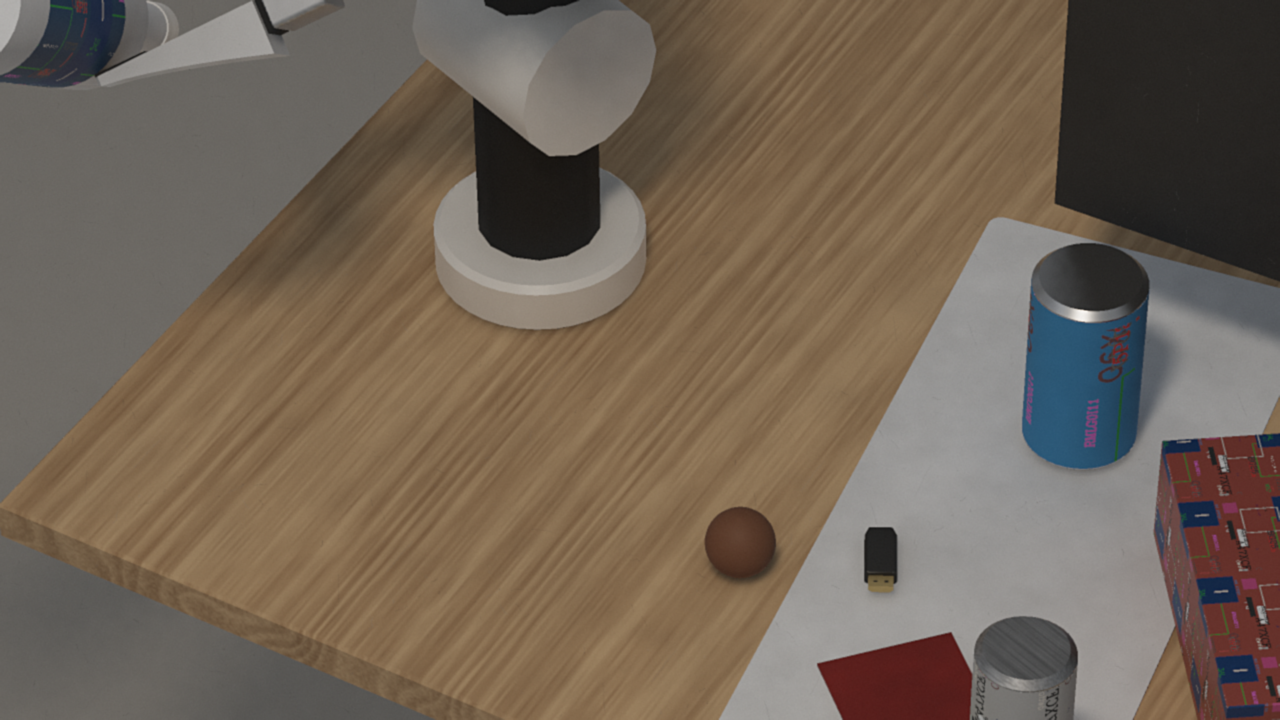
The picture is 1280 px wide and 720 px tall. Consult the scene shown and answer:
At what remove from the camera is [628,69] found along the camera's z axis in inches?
103.82

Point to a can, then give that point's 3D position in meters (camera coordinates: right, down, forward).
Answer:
(1084,355), at (0.248, -0.003, 2.563)

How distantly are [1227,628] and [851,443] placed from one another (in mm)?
303

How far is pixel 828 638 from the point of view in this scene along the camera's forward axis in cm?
253.3

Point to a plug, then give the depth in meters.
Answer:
(880, 559), 2.564 meters

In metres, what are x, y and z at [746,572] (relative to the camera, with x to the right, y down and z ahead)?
(0.059, 0.118, 2.552)

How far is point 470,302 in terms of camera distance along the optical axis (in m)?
2.72

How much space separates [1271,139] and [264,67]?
1792 mm

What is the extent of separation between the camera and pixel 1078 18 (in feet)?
8.30

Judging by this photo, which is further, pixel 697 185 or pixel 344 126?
pixel 344 126

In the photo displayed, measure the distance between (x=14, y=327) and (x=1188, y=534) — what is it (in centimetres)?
164.8

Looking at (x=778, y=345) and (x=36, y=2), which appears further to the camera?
(x=778, y=345)

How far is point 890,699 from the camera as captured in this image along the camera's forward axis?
8.187 feet

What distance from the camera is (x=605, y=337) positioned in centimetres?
271.9

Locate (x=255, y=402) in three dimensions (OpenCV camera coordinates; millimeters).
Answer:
(-224, 25, 2680)

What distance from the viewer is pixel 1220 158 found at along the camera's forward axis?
2539 mm

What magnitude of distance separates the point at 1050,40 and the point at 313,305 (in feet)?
1.70

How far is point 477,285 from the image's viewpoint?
2.71 m

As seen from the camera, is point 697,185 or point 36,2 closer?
point 36,2
